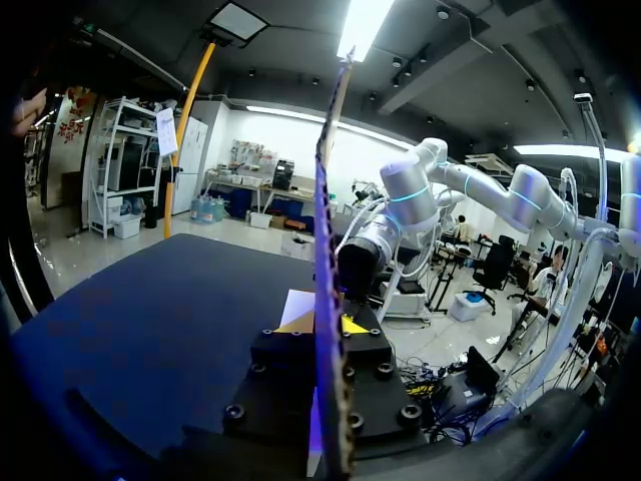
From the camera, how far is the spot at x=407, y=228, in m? 0.483 metres
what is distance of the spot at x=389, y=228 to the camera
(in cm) 46.6 centimetres
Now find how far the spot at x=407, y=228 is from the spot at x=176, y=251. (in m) 0.657 metres
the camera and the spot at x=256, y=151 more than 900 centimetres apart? no
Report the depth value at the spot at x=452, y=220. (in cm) 155.4 centimetres
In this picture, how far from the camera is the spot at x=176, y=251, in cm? 53.8 centimetres
